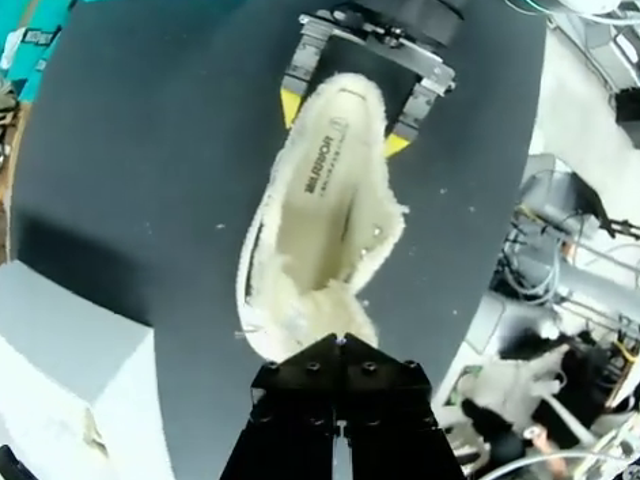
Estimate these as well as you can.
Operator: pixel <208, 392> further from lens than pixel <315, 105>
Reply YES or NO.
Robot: YES
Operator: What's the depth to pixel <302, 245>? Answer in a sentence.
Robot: That's 0.261 m.
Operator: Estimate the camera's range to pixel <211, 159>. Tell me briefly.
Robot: Roughly 0.252 m.
